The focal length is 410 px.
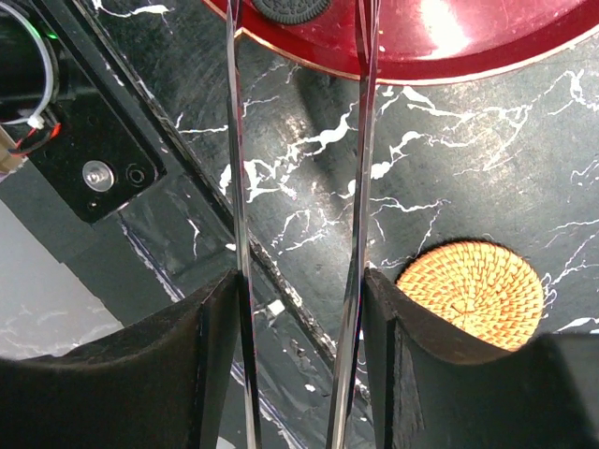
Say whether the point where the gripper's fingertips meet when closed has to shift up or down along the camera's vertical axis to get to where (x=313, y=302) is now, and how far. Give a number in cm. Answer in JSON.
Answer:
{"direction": "down", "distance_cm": 3.5}

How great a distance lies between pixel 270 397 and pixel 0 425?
29.7cm

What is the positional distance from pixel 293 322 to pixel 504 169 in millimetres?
169

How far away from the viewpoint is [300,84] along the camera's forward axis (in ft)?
0.743

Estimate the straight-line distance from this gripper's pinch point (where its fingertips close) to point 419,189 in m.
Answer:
0.121

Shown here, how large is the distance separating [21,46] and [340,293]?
226mm

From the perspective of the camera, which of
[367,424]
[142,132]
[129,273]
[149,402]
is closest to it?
[149,402]

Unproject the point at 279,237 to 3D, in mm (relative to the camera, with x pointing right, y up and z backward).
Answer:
(-13, -8, -263)

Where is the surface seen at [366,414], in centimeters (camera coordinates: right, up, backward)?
(5.2, -14.8, -31.1)

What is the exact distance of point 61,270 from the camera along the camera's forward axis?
11.74 inches

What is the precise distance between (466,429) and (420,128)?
0.650 ft

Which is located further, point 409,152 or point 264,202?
point 264,202

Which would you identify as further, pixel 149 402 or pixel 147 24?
pixel 147 24

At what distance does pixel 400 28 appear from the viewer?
0.674 ft

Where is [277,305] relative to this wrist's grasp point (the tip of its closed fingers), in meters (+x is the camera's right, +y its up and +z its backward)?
(-0.015, -0.037, -0.134)

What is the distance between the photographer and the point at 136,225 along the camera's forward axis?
277mm

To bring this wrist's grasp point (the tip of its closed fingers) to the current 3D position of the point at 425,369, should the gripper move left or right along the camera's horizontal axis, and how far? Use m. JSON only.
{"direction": "right", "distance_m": 0.018}

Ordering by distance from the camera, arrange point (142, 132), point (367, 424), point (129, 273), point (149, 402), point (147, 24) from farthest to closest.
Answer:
point (367, 424) > point (129, 273) > point (142, 132) > point (147, 24) > point (149, 402)

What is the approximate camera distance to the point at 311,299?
0.912 ft

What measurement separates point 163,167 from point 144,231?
0.160ft

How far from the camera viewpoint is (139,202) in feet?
0.886

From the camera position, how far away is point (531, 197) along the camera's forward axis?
0.231 meters

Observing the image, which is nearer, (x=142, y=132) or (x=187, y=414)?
(x=187, y=414)

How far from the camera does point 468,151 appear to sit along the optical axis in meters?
0.226

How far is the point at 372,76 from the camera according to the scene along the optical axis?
20.4cm

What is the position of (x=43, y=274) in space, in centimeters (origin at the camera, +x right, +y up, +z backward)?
(-18.6, -3.6, -30.2)

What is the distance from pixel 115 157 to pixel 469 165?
212mm
